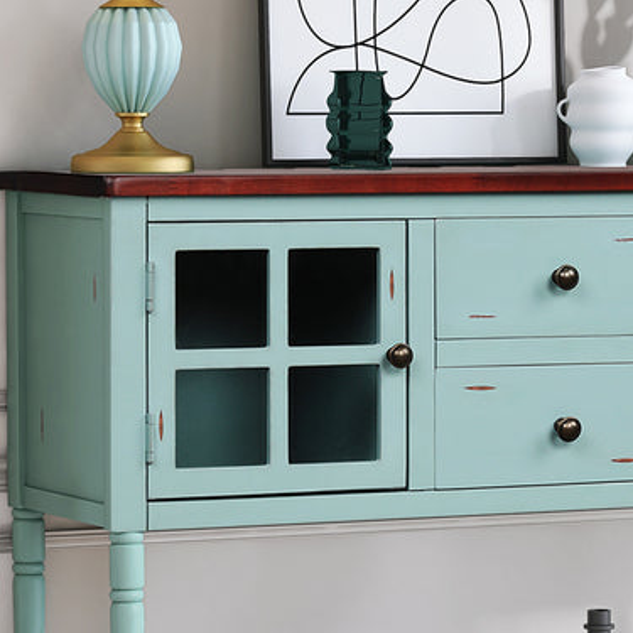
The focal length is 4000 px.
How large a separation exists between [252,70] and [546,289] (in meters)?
0.76

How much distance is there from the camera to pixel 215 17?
602cm

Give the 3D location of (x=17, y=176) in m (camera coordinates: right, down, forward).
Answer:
(-0.42, -0.20, 5.67)

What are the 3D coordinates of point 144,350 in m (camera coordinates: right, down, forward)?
(-0.22, 0.04, 5.19)

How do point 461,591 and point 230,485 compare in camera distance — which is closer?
point 230,485

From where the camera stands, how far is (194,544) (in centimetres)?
606

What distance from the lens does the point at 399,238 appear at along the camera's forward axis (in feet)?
17.7

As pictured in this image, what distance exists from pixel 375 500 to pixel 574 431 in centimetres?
32

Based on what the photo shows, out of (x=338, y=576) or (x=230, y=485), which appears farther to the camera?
(x=338, y=576)

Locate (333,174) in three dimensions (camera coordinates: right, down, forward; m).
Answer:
(0.02, -0.19, 5.32)

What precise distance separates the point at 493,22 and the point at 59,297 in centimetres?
102

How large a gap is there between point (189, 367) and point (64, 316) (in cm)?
34

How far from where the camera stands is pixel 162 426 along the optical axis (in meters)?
5.21

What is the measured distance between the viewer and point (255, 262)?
17.4 ft

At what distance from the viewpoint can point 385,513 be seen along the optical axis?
5.41 metres

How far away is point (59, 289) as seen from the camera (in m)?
5.54

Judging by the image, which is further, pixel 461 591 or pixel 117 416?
pixel 461 591

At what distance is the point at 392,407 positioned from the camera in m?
5.39

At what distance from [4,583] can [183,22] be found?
34.5 inches

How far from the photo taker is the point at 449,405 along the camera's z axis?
544cm

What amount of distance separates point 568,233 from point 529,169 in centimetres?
15
